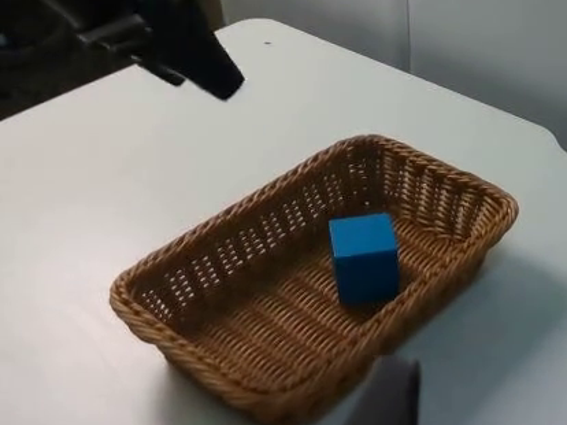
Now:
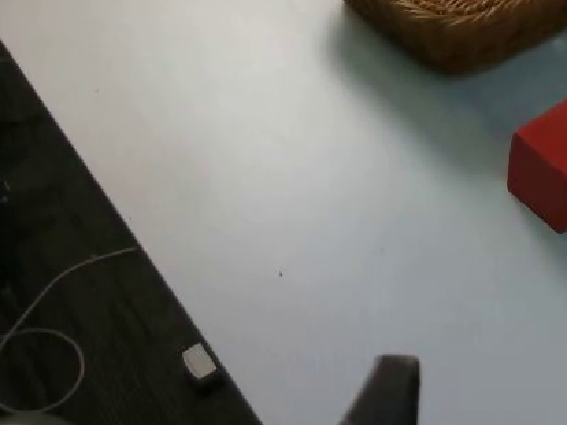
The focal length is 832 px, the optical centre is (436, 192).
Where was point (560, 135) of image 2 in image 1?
out of view
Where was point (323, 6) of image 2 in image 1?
[147, 371]
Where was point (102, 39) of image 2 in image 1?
out of view
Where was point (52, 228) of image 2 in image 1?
out of view
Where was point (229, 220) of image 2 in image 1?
out of view
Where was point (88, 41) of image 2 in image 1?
out of view
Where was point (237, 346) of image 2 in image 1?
out of view
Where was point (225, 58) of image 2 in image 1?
out of view
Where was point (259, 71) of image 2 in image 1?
out of view
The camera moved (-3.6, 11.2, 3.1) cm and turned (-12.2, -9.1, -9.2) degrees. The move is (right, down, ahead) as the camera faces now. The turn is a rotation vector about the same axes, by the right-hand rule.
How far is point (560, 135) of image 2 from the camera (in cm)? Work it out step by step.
In image 1: out of view, so can't triangulate
Depth ≈ 48.1 cm
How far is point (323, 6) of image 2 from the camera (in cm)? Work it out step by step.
In image 1: (147, 371)
Lens distortion: small
Without the rotation = (147, 371) rotated by (12.2, 9.1, 9.2) degrees = (283, 153)
Parallax in y = 153 - 6 = 147 px
Pixels from centre = 153 - 192 = -39 px
Depth = (focal length · move down - pixels from centre · move ahead) / parallax = (832 · 11.2 - (-39) · 3.1) / 147 = (9318.4 - (-120.9)) / 147 = 9439.3 / 147 = 64.2 cm
